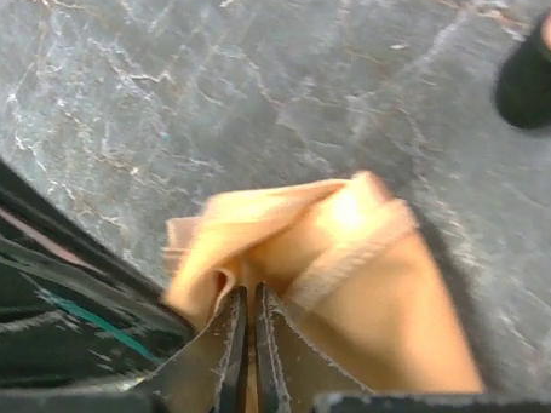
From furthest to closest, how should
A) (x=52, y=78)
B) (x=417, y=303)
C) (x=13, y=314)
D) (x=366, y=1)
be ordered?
(x=52, y=78) → (x=366, y=1) → (x=417, y=303) → (x=13, y=314)

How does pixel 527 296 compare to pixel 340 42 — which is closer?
pixel 527 296

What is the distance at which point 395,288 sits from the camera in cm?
13.0

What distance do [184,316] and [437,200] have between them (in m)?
0.074

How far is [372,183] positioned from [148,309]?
0.063 m

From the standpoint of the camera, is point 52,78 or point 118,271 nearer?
point 118,271

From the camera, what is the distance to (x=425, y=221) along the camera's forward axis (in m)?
0.143

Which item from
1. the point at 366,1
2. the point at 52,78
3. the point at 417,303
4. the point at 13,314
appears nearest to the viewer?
the point at 13,314

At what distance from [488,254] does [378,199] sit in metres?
0.032

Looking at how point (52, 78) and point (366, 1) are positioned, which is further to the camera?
point (52, 78)

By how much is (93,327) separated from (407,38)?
0.119 meters

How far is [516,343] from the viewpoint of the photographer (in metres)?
0.126

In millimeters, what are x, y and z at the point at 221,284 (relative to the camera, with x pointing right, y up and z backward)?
(-14, -20, -134)

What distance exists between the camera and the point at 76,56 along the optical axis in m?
0.236

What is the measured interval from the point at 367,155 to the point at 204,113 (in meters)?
0.066

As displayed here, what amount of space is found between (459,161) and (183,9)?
12.5cm

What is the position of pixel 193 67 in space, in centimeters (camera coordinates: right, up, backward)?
(-3.1, 5.2, -19.9)

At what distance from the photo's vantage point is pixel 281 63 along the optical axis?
0.586 feet

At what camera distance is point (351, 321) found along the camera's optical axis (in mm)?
132

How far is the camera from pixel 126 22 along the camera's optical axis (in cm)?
22.3

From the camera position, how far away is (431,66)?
0.153 meters

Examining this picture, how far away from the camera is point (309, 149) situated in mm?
166

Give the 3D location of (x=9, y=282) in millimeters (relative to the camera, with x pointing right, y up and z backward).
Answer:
(-54, -16, -104)
